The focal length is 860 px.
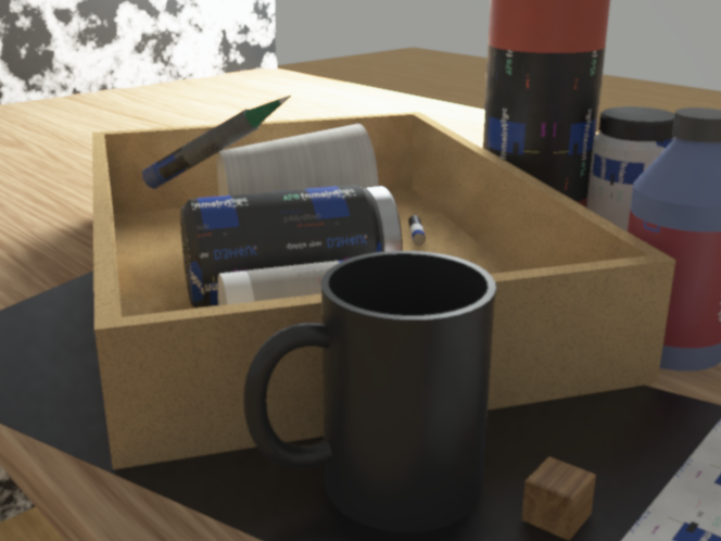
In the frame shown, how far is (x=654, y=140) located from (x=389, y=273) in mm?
315

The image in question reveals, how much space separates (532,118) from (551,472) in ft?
1.10

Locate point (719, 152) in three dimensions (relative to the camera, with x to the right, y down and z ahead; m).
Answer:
(0.196, -0.064, 0.473)

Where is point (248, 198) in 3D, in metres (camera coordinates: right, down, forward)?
(-0.073, -0.047, 0.553)

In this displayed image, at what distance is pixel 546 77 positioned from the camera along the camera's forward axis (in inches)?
24.64

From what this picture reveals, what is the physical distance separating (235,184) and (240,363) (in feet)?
0.84

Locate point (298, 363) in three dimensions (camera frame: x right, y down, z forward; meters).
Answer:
(-0.031, 0.045, 0.420)

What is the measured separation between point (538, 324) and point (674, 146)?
0.13m

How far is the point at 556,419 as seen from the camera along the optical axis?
1.490ft

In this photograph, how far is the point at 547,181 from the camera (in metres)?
0.66

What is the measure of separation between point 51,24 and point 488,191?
85.2cm

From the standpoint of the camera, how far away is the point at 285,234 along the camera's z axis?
53.9cm

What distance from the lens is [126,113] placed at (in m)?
1.17

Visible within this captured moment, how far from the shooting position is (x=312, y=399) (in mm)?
429

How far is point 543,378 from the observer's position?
1.529 ft

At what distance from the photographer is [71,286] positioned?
618 millimetres

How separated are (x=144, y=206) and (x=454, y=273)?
446mm

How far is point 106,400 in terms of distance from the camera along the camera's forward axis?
0.40 m
